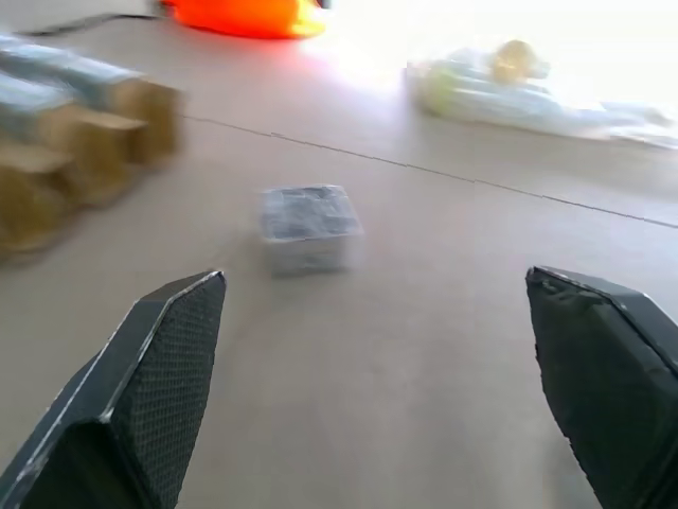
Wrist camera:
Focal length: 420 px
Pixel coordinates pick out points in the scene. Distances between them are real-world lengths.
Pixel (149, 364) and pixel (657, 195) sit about 31.9cm from each other.
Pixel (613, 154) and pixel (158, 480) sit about 35.9cm from each other.
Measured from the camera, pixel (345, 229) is 18.9cm away.
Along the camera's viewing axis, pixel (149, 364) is 6.3cm out.
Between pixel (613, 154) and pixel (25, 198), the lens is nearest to pixel (25, 198).
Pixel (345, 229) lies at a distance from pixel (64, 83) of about 18.1cm.
